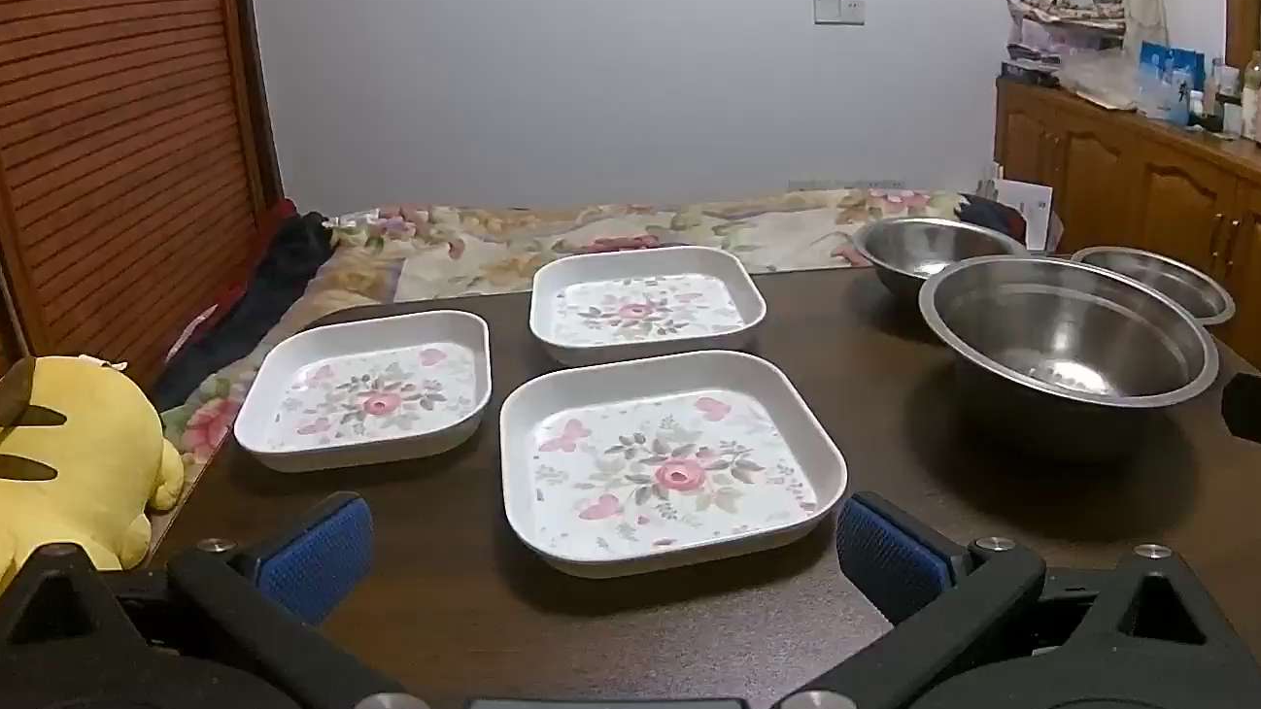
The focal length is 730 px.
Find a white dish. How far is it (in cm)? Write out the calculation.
Location: (654, 463)
Endpoints: (504, 485), (830, 438)
Size in the image = √((830 − 504)² + (485 − 438)²) = 329 px
Actual size ≈ 15.1 cm
Depth = focal length × actual size ÷ size in the image = 730 × 15.1 ÷ 329 = 33.5 cm
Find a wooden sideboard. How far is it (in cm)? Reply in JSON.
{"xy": [1232, 209], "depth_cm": 109.2}
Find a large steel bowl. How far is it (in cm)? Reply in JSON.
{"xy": [1070, 354], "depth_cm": 37.6}
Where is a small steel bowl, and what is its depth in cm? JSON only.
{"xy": [1173, 279], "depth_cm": 41.5}
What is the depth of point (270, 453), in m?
0.34
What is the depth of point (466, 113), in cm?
212.2
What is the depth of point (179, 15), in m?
0.96
